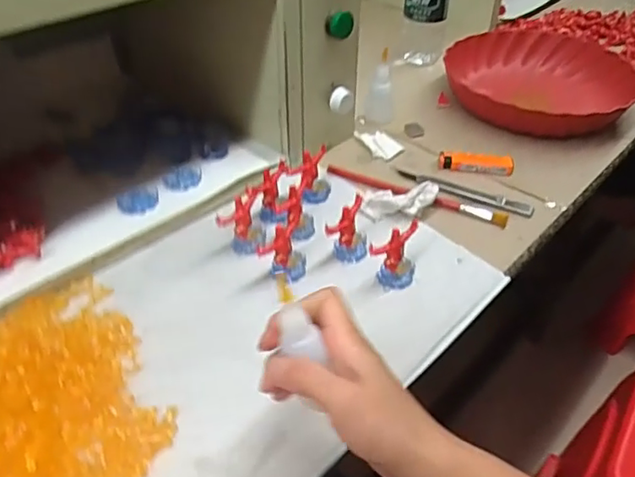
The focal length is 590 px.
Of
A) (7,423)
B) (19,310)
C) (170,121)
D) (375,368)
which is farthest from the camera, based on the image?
(170,121)

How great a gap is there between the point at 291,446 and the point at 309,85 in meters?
0.366

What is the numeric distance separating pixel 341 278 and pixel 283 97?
0.199 m

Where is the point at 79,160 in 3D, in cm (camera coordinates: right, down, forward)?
(-24.4, -8.0, 62.2)

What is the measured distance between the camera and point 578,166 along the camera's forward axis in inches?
26.55

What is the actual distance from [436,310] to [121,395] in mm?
252

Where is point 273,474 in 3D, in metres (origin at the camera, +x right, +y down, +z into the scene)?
(-0.028, 0.152, 0.384)

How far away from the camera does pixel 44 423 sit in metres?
0.395

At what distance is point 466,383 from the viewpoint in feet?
4.025

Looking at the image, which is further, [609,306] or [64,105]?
[609,306]

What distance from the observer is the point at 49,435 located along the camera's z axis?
0.390m

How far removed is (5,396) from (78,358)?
0.168 ft

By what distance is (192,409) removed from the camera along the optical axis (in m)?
0.415

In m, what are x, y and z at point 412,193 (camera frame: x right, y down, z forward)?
(0.094, -0.045, 0.579)

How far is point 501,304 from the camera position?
4.179 feet

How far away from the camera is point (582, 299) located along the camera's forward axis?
4.263ft

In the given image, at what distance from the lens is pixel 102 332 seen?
0.465 metres

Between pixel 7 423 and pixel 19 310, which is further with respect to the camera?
pixel 19 310

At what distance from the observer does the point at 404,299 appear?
1.657 feet

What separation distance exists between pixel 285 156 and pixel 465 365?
0.772m

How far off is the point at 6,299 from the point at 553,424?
1.147 m

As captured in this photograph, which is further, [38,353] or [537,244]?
[537,244]

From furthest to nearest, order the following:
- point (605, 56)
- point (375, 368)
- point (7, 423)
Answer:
point (605, 56)
point (7, 423)
point (375, 368)
